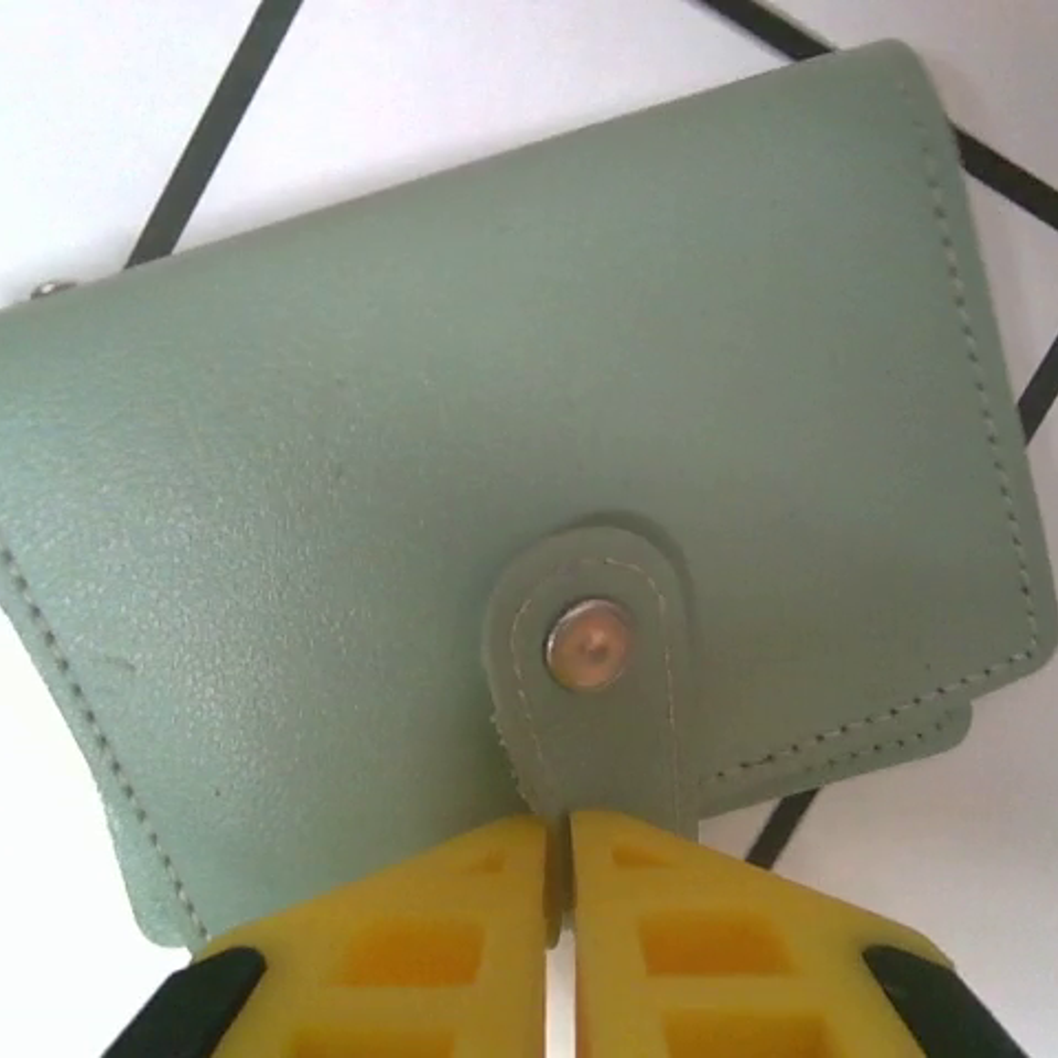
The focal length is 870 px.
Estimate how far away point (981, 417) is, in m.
0.095
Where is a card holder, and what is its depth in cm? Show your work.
Position in the image: (477, 441)
Edge pixels: (38, 667), (1004, 367)
Apparent size = sqrt((1004 - 38)^2 + (667 - 367)^2) = 1012 px
Real size: about 10.7 cm
Depth = focal length * real size / apparent size = 870 * 10.7 / 1012 = 9.2 cm
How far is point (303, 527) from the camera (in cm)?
8.7
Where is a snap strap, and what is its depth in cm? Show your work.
Position in the image: (587, 662)
Edge pixels: (488, 682), (693, 679)
Apparent size = sqrt((693 - 488)^2 + (682 - 679)^2) = 205 px
Real size: about 2.2 cm
Depth = focal length * real size / apparent size = 870 * 2.2 / 205 = 9.3 cm
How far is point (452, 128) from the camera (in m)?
0.099
